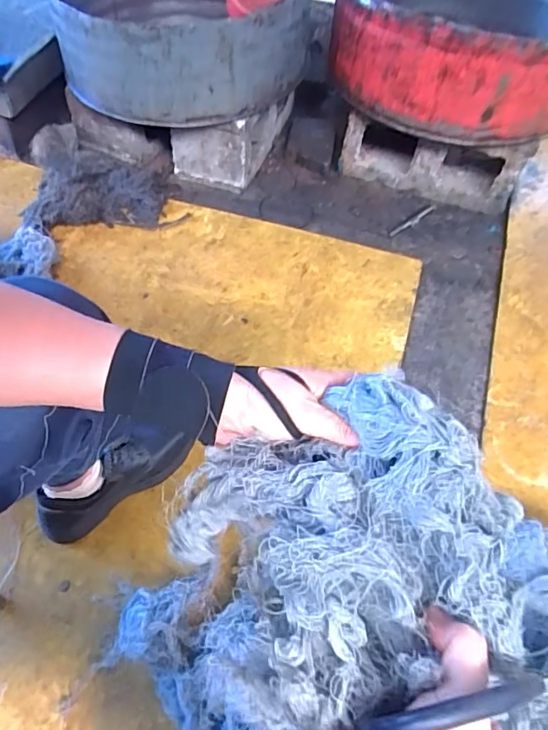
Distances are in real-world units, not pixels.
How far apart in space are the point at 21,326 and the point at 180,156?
3.048 ft

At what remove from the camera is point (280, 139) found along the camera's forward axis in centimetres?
124.7

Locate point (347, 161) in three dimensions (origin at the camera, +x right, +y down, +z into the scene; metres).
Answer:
(0.162, -0.465, 1.151)

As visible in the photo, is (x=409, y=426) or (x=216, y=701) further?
(x=216, y=701)

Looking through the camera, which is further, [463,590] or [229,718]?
[229,718]

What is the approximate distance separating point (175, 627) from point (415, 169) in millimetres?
994

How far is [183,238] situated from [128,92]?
0.303m

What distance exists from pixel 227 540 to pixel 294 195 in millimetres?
775

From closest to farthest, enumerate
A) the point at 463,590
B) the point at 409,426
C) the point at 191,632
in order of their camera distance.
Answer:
the point at 463,590 → the point at 409,426 → the point at 191,632

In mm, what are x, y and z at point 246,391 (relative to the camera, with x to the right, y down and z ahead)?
(-20, 17, 344)

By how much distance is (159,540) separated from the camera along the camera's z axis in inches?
30.20

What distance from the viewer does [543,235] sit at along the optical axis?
3.678 feet

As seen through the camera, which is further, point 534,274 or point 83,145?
point 83,145

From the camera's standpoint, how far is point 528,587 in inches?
26.37

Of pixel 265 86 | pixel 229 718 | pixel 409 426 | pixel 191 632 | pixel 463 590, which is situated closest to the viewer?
pixel 463 590

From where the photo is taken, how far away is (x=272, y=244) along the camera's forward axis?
107.6 cm

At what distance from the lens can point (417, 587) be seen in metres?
0.304

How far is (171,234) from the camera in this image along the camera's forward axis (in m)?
1.084

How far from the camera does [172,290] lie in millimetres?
1023

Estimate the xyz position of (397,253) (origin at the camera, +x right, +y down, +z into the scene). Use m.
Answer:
(0.254, -0.236, 1.081)

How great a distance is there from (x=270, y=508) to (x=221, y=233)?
857mm

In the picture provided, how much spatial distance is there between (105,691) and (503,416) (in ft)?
2.388

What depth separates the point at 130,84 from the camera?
93.4 cm
